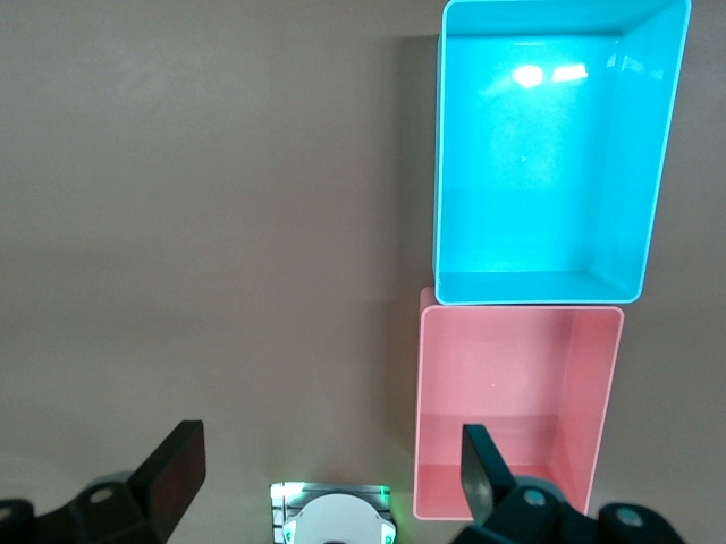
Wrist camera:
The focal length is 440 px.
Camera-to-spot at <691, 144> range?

Approximately 55.4 cm.

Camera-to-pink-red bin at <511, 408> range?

Approximately 66.8 cm.

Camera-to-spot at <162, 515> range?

Approximately 11.9 cm.

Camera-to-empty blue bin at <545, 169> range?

Approximately 56.8 cm.

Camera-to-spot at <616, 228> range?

Approximately 54.4 cm.

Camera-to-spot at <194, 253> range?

Approximately 60.8 cm.

